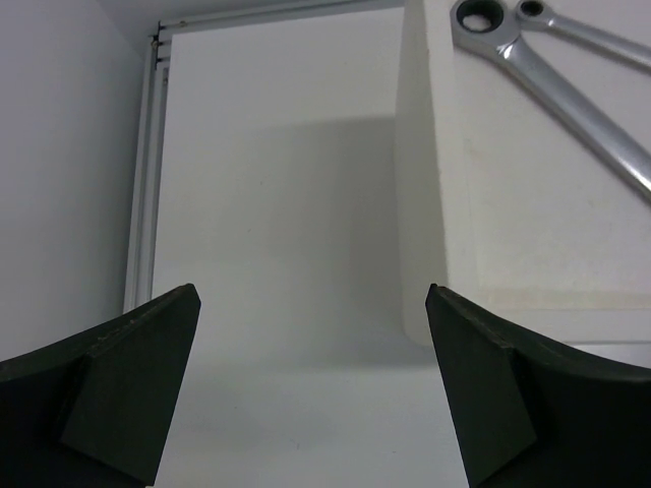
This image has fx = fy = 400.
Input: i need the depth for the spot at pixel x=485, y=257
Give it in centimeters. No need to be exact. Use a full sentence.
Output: The z-distance from the camera to the spot at pixel x=485, y=257 is 21 centimeters.
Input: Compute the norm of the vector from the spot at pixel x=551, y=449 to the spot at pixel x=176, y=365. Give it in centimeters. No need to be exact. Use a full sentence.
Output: The spot at pixel x=551, y=449 and the spot at pixel x=176, y=365 are 11 centimeters apart.
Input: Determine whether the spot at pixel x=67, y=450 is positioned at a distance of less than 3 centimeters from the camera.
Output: No.
